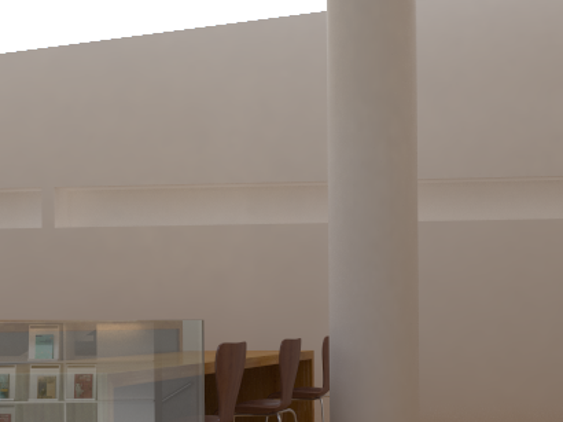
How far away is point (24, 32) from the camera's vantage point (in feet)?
27.3

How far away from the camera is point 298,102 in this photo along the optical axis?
7.72 metres

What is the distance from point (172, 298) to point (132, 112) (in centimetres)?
121

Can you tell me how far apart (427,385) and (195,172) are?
1982 millimetres

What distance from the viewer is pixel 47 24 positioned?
8.28 meters

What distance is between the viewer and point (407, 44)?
5.76 m

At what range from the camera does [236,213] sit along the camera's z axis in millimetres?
7979

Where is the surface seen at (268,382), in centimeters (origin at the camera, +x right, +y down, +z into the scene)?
(-8, 100, 707)

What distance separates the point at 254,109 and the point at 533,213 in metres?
1.86

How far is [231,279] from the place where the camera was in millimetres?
7720

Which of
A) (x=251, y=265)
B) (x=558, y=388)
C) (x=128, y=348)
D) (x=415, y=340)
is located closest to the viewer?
(x=128, y=348)

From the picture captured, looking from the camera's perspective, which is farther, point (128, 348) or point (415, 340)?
point (415, 340)

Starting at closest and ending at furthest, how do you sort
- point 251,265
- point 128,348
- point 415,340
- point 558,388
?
point 128,348 → point 415,340 → point 558,388 → point 251,265

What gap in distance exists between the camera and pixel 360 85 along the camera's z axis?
5686mm

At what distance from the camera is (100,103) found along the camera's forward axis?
26.3 ft

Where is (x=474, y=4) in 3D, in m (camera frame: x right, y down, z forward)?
(1.18, -1.26, 7.52)

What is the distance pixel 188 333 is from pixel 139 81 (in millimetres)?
4260

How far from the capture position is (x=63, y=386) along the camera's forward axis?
3.98 metres

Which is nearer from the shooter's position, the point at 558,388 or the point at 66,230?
the point at 558,388

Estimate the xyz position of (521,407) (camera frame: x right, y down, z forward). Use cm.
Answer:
(145, 119, 723)

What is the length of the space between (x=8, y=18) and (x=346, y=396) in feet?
13.2

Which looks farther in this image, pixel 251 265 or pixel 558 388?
pixel 251 265

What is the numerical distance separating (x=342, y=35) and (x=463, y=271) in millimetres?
2170
